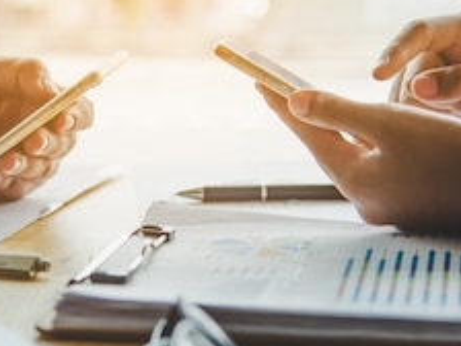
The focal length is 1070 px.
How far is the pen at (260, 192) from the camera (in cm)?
97.9
